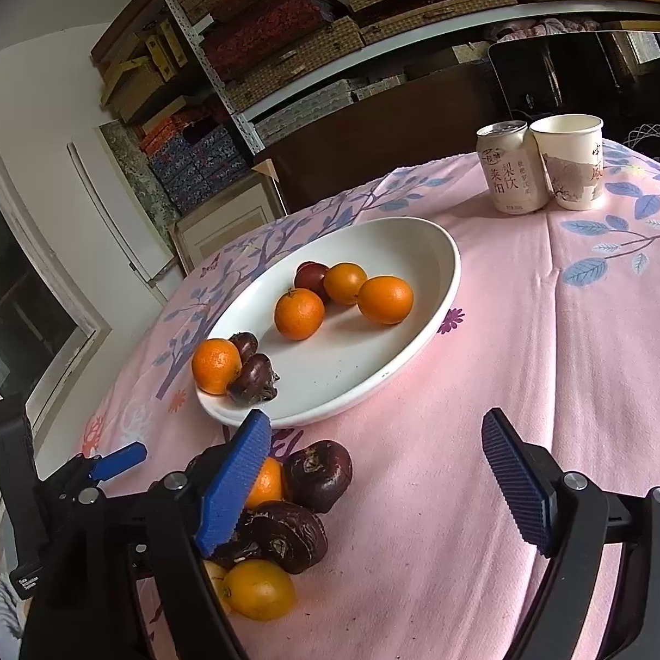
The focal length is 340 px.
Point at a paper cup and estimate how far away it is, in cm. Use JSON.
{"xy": [570, 140], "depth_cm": 21.9}
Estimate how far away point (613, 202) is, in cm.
24.8
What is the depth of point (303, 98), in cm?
99.0
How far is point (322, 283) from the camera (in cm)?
30.1
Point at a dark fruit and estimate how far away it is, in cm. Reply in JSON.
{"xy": [319, 469], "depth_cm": 17.4}
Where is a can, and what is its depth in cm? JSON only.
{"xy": [506, 147], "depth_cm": 26.4}
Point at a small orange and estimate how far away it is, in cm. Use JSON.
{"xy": [298, 314], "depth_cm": 27.2}
